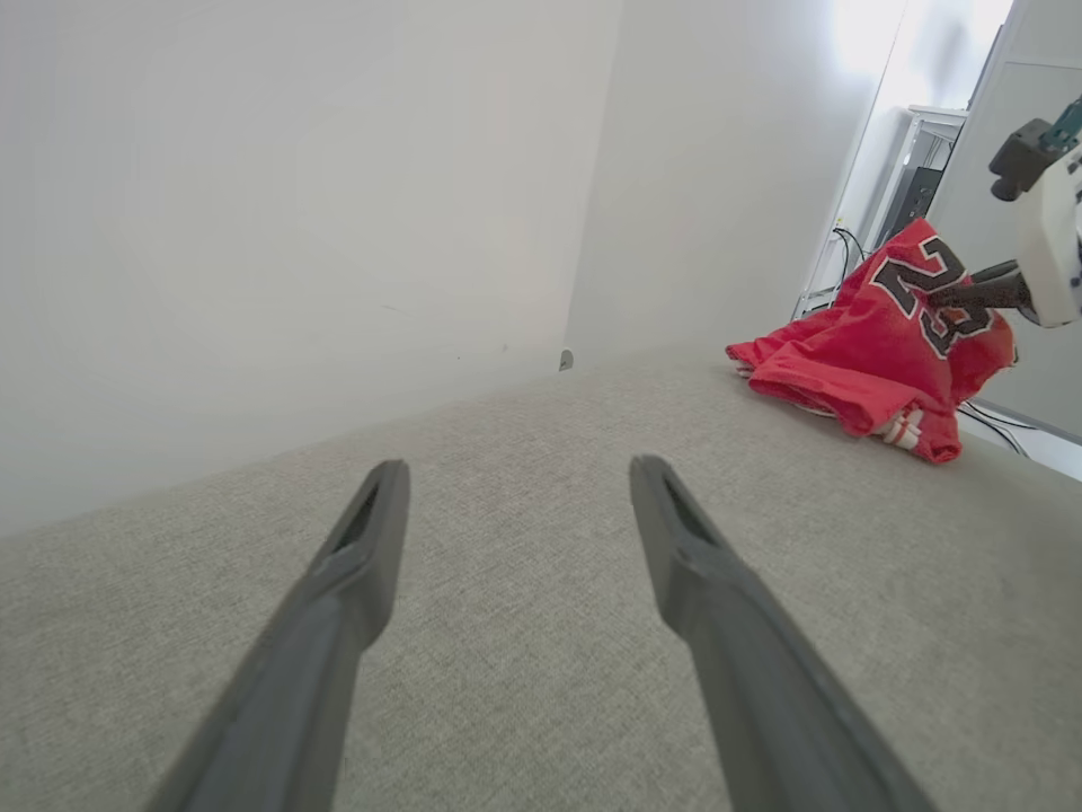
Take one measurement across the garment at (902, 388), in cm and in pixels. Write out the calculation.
True size: about 14.3 cm
Opposite edges: (837, 296), (952, 458)
Size in pixels = sqrt((952 - 837)^2 + (458 - 296)^2) = 199 px
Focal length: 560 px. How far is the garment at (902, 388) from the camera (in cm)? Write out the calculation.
Depth = focal length * true size / size in pixels = 560 * 14.3 / 199 = 40.2 cm
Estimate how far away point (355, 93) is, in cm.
39.5
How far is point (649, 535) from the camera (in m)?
0.092
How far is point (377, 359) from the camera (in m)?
0.502
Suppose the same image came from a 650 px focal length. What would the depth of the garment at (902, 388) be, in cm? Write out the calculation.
Depth = focal length * true size / size in pixels = 650 * 14.3 / 199 = 46.7 cm
